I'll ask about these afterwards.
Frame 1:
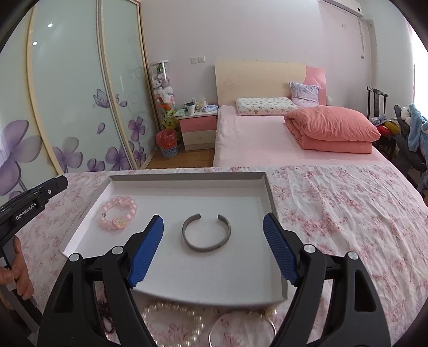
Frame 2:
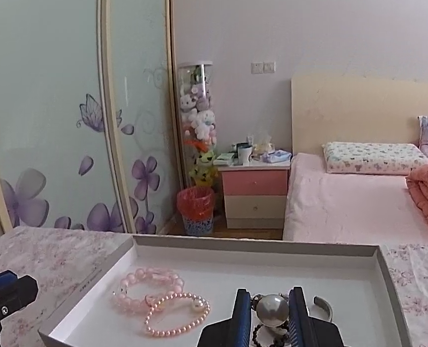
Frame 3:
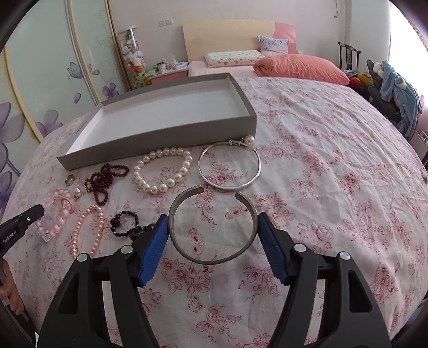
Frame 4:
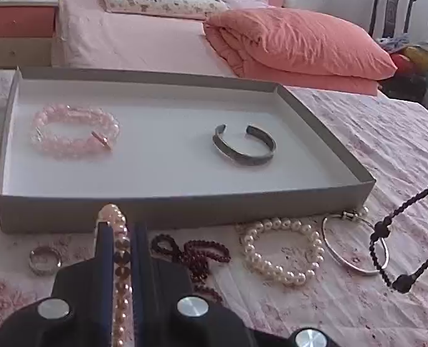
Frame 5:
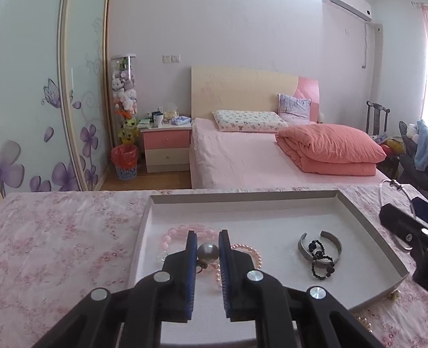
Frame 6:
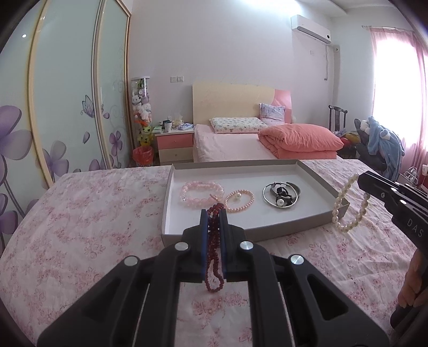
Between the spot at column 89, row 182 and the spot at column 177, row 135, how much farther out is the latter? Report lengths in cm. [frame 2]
roughly 96.4 centimeters

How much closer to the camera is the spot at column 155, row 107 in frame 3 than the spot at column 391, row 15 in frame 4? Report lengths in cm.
213.9 centimeters

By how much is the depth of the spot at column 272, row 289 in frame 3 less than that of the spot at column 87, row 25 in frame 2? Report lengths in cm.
126.0 centimeters

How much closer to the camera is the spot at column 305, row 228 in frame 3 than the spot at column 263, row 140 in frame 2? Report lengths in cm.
211.8 centimeters

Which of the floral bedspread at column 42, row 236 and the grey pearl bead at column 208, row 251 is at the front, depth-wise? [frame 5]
the grey pearl bead

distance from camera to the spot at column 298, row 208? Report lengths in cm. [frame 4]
roughly 31.8 centimeters

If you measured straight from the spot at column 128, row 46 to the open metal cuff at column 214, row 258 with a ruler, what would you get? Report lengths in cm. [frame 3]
roughly 221.0 centimeters

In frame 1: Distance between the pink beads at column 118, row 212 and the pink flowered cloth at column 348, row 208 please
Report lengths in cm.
roughly 41.2 centimeters

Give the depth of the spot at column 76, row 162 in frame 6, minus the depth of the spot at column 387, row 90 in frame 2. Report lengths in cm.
-98.6 centimeters

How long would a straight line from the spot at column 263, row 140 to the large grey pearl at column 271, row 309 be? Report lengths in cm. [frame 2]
roughly 217.4 centimeters

